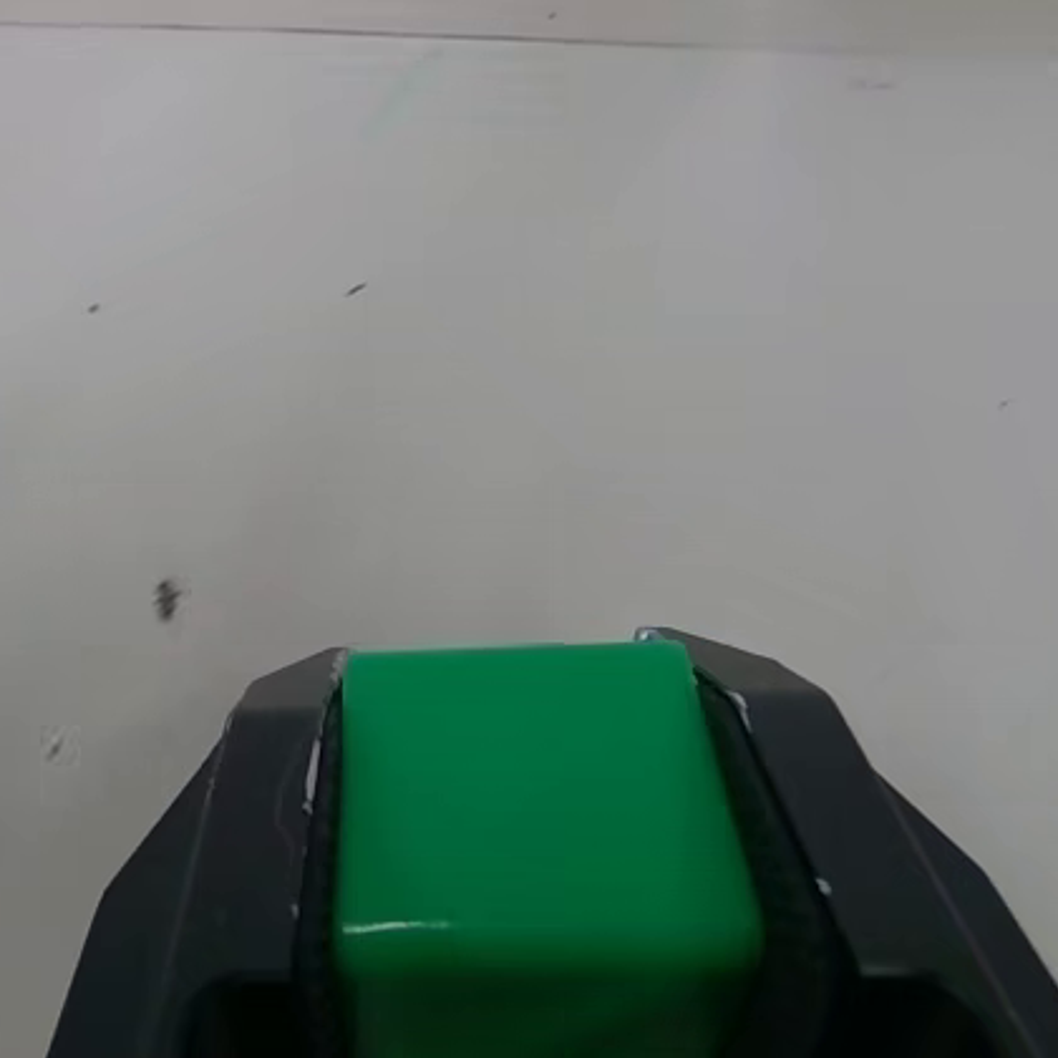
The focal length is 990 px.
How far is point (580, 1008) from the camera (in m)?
0.066
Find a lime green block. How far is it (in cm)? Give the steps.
Location: (550, 920)
Opposite edges: (338, 875), (746, 875)
Span in the image = 746 - 338 = 408 px
Actual span ≈ 2.7 cm
Depth = focal length * actual span / span in the image = 990 * 2.7 / 408 = 6.6 cm
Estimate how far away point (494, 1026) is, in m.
0.068
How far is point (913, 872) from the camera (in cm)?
5.9
